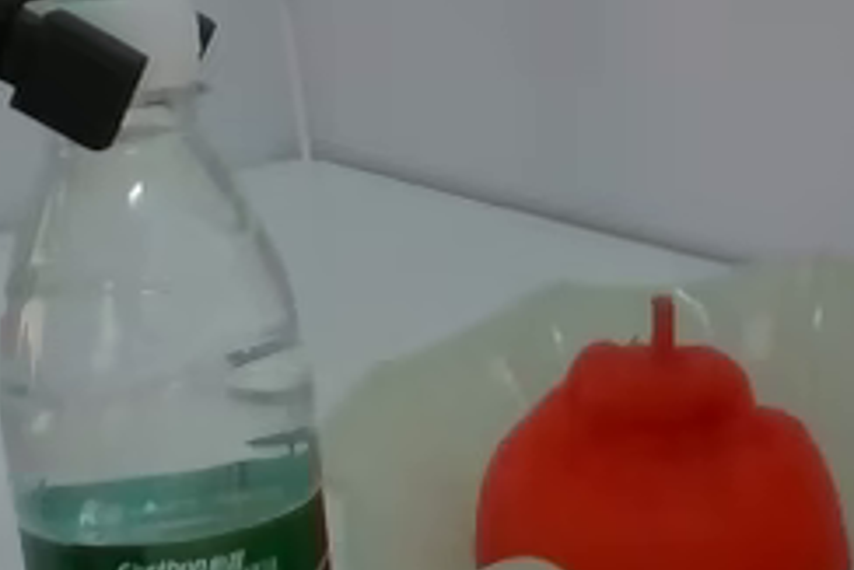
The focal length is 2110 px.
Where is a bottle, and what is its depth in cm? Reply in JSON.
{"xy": [159, 421], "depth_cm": 38.4}
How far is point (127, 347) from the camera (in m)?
0.382
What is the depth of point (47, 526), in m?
0.398
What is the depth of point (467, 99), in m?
0.903
